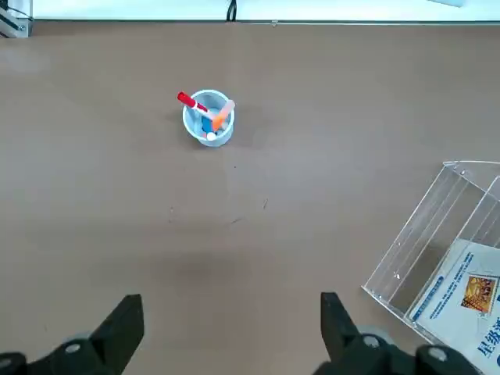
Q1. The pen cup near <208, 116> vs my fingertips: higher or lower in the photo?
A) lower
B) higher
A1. B

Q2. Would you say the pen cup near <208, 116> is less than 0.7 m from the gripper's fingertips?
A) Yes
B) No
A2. A

